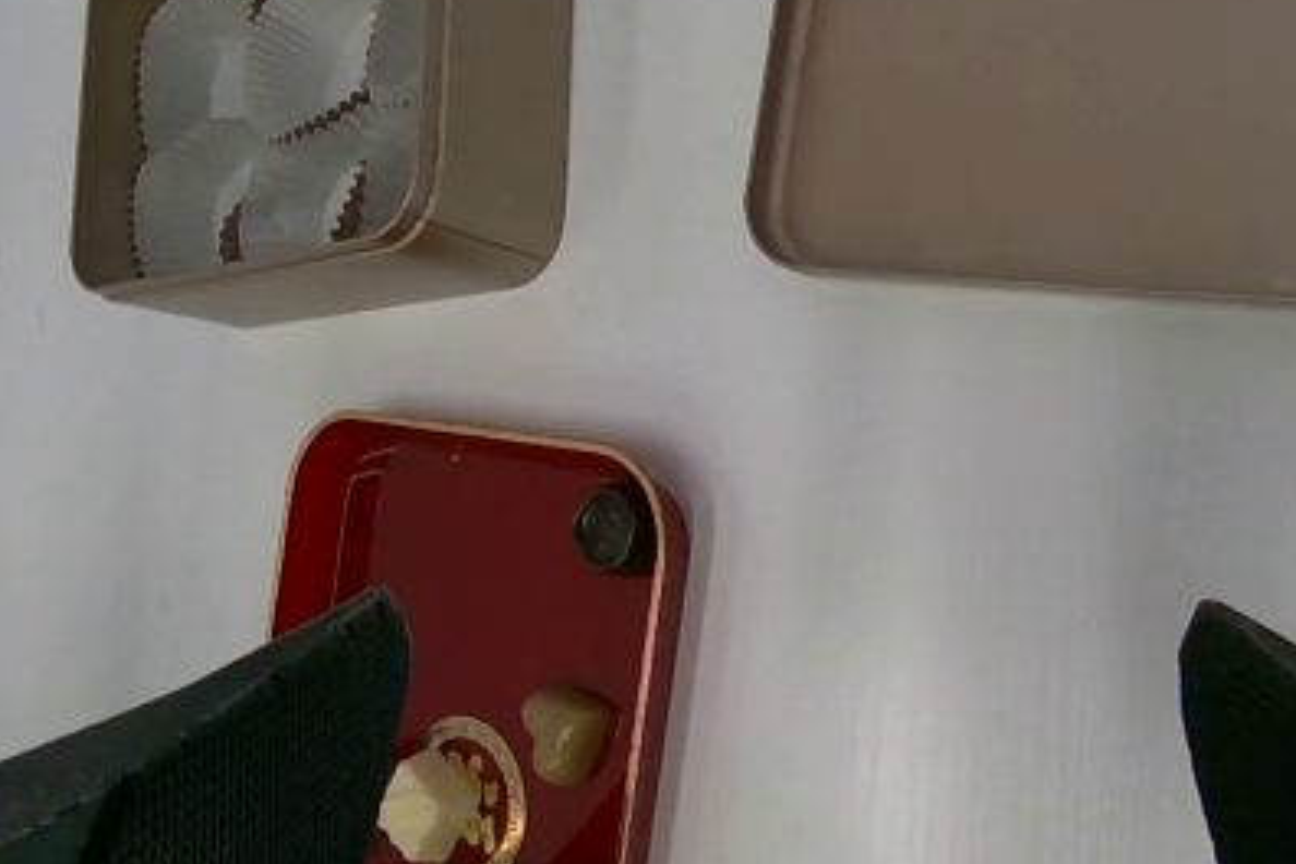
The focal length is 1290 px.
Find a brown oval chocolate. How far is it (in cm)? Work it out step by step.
Location: (571, 721)
Endpoints: (567, 688), (567, 783)
Size in pixels = 783 - 688 = 95 px
Real size ~ 2.8 cm
Distance = focal length * real size / size in pixels = 1290 * 2.8 / 95 = 38.0 cm
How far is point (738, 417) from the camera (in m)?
0.371
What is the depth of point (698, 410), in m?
0.379
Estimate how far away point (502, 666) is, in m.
0.407
